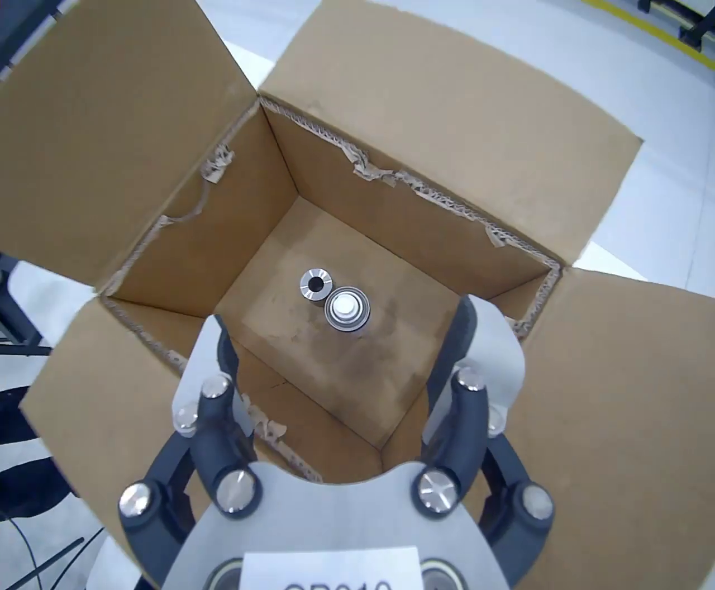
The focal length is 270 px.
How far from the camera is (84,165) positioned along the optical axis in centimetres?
17.0

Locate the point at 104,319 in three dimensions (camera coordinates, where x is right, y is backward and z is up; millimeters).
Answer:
(-193, -206, -14)

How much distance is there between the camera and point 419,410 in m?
0.296

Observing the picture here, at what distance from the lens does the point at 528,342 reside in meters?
0.187

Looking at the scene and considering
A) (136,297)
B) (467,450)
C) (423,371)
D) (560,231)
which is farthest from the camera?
(423,371)

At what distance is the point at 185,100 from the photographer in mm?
198

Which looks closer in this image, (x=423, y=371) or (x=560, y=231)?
(x=560, y=231)

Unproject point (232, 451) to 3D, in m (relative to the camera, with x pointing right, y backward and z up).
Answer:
(-0.029, -0.068, -0.038)

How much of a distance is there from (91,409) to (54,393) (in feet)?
0.134

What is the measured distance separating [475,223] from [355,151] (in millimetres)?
115

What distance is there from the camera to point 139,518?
0.213ft

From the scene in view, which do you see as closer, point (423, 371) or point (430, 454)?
point (430, 454)

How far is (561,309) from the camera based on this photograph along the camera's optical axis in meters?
0.185

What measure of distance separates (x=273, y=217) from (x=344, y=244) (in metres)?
0.106

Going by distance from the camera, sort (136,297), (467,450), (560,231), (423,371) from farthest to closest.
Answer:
1. (423,371)
2. (136,297)
3. (560,231)
4. (467,450)

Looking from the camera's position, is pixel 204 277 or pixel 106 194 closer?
pixel 106 194

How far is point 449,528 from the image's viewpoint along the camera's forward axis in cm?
5.4

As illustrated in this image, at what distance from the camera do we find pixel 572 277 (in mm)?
187

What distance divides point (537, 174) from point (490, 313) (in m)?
0.167

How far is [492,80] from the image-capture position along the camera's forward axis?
198 mm

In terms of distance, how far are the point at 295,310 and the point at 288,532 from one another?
31.3 cm

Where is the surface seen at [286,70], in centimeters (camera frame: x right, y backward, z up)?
(-5.7, -23.0, 21.1)
